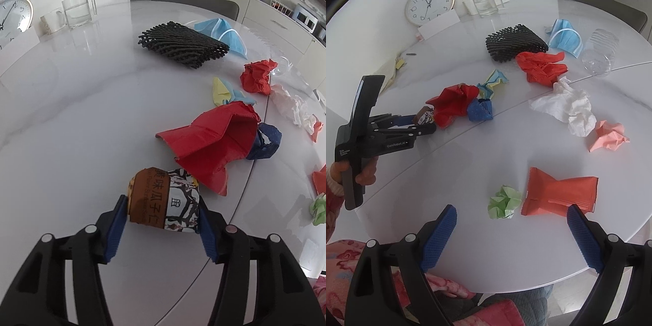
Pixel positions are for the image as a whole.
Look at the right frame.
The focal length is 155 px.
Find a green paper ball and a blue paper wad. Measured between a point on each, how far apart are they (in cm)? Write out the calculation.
Green paper ball: pixel (503, 202), depth ≈ 16.1 cm
Blue paper wad: pixel (479, 110), depth ≈ 19.6 cm
Difference across the image ≈ 11.8 cm
Depth difference = 19.6 - 16.1 = 3.5 cm
Straight-line distance = √(difference across the image² + depth difference²) = √(11.8² + 3.5²) = 12.3 cm
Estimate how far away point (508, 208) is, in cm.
15.7
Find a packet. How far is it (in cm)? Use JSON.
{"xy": [425, 116], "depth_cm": 23.3}
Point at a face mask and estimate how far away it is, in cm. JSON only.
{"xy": [565, 38], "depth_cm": 22.0}
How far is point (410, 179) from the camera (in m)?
0.230
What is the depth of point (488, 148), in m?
0.212
